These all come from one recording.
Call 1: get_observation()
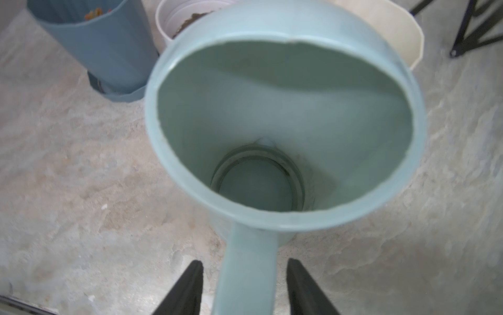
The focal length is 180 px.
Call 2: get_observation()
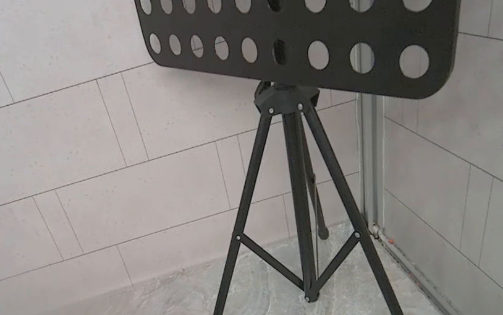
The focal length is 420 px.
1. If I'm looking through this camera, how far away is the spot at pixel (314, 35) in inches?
15.3
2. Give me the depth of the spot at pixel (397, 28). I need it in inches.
13.2
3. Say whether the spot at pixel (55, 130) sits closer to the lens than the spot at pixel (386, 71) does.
No
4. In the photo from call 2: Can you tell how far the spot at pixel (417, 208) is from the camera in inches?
26.6
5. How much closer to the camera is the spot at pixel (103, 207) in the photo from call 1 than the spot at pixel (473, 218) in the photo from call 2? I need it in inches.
10.9
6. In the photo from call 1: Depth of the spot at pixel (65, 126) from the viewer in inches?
12.7
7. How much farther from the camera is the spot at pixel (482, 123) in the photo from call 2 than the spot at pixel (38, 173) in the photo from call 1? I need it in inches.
8.5
